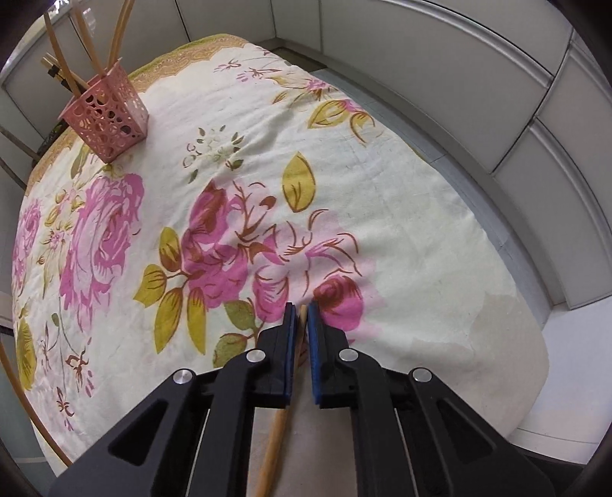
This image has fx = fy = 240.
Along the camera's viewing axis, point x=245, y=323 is 0.127 m out.
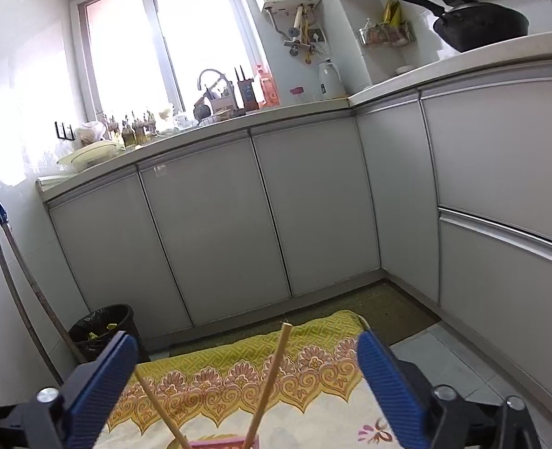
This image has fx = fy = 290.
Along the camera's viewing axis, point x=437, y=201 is 0.708 m out.
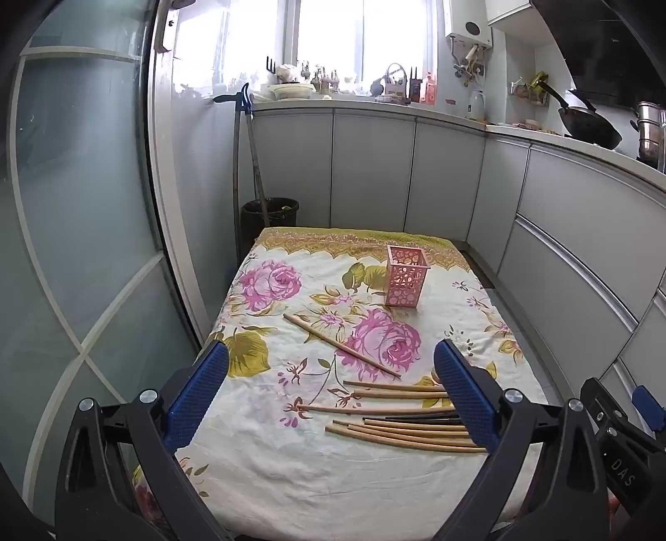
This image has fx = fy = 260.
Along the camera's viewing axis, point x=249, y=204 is 1.168 m out.
